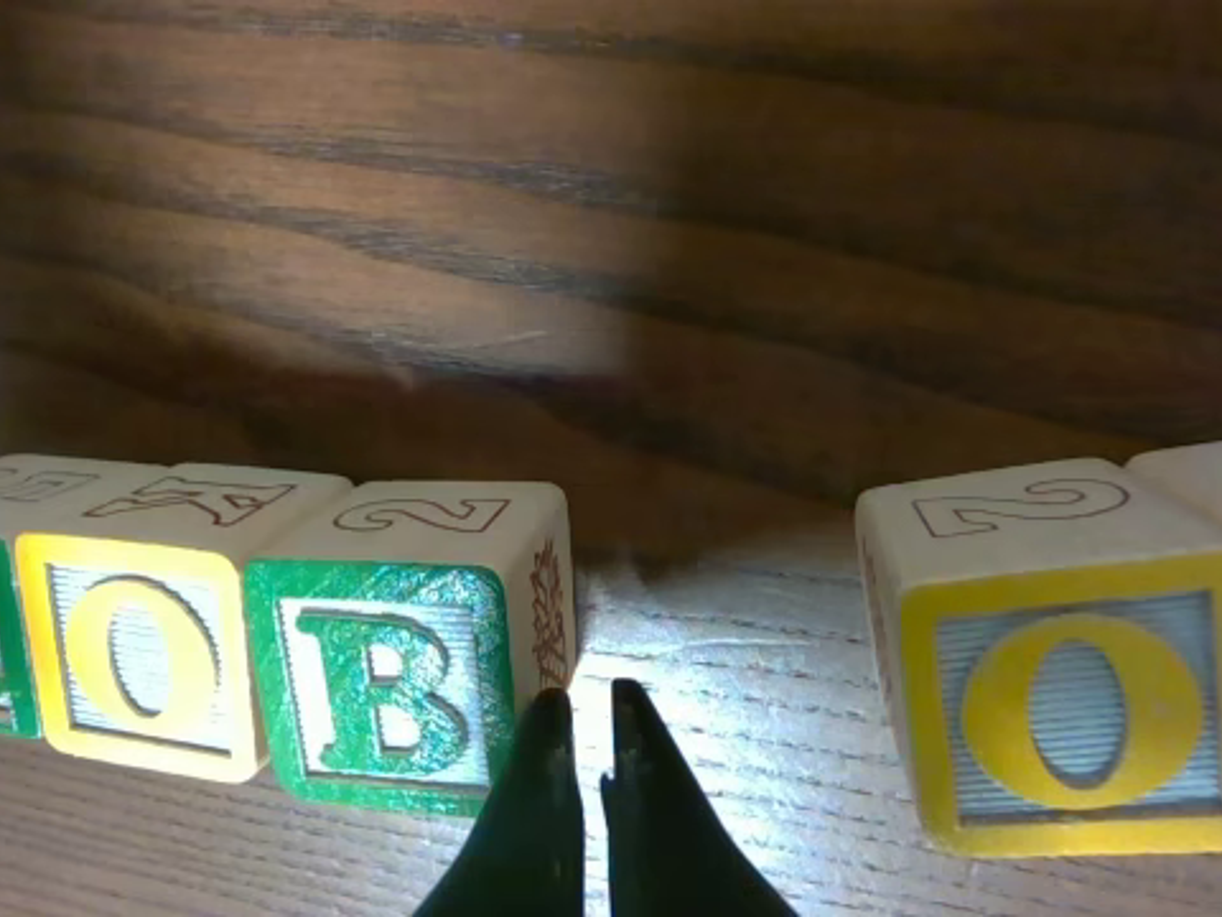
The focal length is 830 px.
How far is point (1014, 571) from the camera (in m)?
0.072
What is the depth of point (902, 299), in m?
0.096
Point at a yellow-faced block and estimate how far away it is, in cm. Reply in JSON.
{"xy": [1070, 602], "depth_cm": 7.2}
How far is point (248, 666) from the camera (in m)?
0.093
